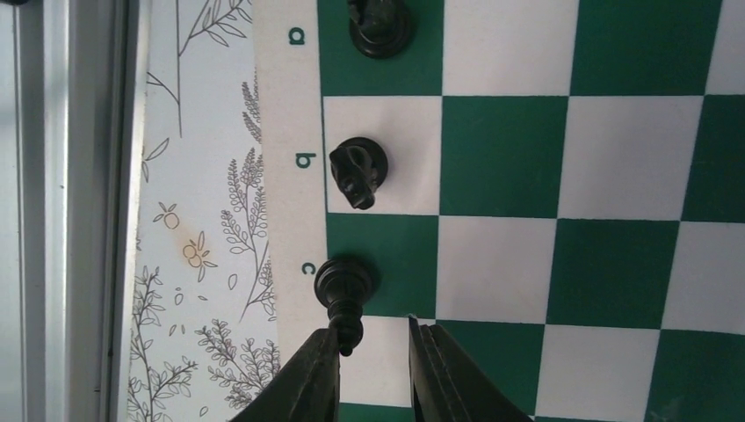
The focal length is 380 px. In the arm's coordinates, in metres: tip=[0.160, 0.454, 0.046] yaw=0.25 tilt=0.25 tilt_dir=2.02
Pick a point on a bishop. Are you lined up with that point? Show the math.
Bishop: pixel (345, 285)
Where the gripper would land: (388, 291)
Error right in the picture ≈ -0.013 m
Error up in the picture ≈ 0.004 m
Picture right, in the arm's axes = (cos(yaw), sin(yaw)) = (cos(0.25), sin(0.25)) = (0.969, 0.247)
Picture up, in the arm's axes = (-sin(yaw), cos(yaw)) = (-0.247, 0.969)
Move = error right × picture right + error up × picture up = -0.013 × (0.969, 0.247) + 0.004 × (-0.247, 0.969) = (-0.014, 0.001) m
Target = tip + move = (0.160, 0.454) + (-0.014, 0.001) = (0.146, 0.455) m
Length of the move = √((-0.014)² + 0.001²) = 0.014 m
Lined up (within 0.02 m)? 0.014 < 0.02, so yes
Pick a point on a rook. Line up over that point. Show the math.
Rook: pixel (379, 26)
Where the gripper would land: (388, 291)
Error right in the picture ≈ 0.000 m
Error up in the picture ≈ 0.078 m
Picture right, in the arm's axes = (cos(yaw), sin(yaw)) = (cos(0.25), sin(0.25)) = (0.969, 0.247)
Picture up, in the arm's axes = (-sin(yaw), cos(yaw)) = (-0.247, 0.969)
Move = error right × picture right + error up × picture up = 0.000 × (0.969, 0.247) + 0.078 × (-0.247, 0.969) = (-0.019, 0.076) m
Target = tip + move = (0.160, 0.454) + (-0.019, 0.076) = (0.141, 0.530) m
Length of the move = √((-0.019)² + 0.076²) = 0.078 m
Already lined up (within 0.02 m)? 0.078 ≥ 0.02, so no
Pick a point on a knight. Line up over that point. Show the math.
Knight: pixel (358, 171)
Where the gripper would land: (388, 291)
Error right in the picture ≈ -0.005 m
Error up in the picture ≈ 0.044 m
Picture right, in the arm's axes = (cos(yaw), sin(yaw)) = (cos(0.25), sin(0.25)) = (0.969, 0.247)
Picture up, in the arm's axes = (-sin(yaw), cos(yaw)) = (-0.247, 0.969)
Move = error right × picture right + error up × picture up = -0.005 × (0.969, 0.247) + 0.044 × (-0.247, 0.969) = (-0.016, 0.041) m
Target = tip + move = (0.160, 0.454) + (-0.016, 0.041) = (0.144, 0.495) m
Length of the move = √((-0.016)² + 0.041²) = 0.044 m
Already lined up (within 0.02 m)? 0.044 ≥ 0.02, so no
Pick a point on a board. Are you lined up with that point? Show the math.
Board: pixel (615, 158)
Where the gripper would land: (388, 291)
Error right in the picture ≈ 0.070 m
Error up in the picture ≈ 0.045 m
Picture right, in the arm's axes = (cos(yaw), sin(yaw)) = (cos(0.25), sin(0.25)) = (0.969, 0.247)
Picture up, in the arm's axes = (-sin(yaw), cos(yaw)) = (-0.247, 0.969)
Move = error right × picture right + error up × picture up = 0.070 × (0.969, 0.247) + 0.045 × (-0.247, 0.969) = (0.057, 0.061) m
Target = tip + move = (0.160, 0.454) + (0.057, 0.061) = (0.217, 0.515) m
Length of the move = √(0.057² + 0.061²) = 0.083 m
Lined up (within 0.02 m)? 0.083 ≥ 0.02, so no
